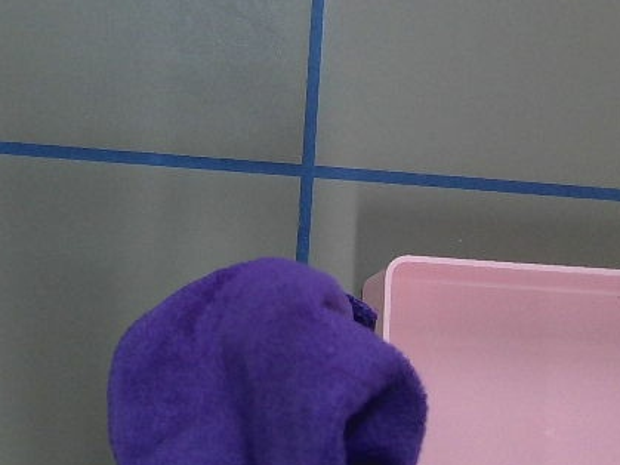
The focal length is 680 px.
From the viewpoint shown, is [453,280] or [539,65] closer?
[453,280]

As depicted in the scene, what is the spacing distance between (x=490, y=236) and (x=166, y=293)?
263 mm

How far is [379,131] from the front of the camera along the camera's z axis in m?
0.561

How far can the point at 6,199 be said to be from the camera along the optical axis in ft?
1.674

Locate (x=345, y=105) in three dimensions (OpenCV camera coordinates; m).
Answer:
(0.029, -0.103, 0.559)

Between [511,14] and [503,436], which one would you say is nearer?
[503,436]

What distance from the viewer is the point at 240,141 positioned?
1.780 ft

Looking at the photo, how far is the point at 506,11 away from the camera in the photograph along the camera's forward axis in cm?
58.8

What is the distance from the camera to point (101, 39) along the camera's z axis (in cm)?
53.3

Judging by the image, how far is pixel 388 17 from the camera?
0.572 metres

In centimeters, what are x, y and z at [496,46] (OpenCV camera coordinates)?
(15.4, -15.5, 58.3)

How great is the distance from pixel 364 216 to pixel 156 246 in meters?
0.167

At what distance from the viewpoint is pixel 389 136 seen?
56.2 centimetres

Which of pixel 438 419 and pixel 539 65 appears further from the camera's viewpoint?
pixel 539 65

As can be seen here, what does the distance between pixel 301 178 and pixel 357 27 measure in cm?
13.5

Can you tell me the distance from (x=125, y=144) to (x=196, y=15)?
0.395 feet

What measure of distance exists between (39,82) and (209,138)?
0.463 ft

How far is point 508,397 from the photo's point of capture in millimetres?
549

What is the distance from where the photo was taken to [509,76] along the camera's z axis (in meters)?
0.582

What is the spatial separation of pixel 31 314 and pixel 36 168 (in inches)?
4.46

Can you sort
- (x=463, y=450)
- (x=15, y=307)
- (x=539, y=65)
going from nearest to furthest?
(x=15, y=307), (x=463, y=450), (x=539, y=65)

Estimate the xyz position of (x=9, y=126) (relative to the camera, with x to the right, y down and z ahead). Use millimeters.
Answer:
(-234, -83, 516)

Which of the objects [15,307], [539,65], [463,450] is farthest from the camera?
[539,65]
